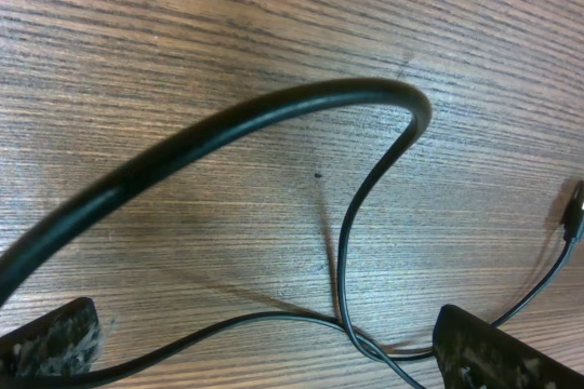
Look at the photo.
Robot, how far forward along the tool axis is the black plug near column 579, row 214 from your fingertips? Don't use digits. Nine centimetres.
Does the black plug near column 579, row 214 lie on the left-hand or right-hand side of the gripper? Right.
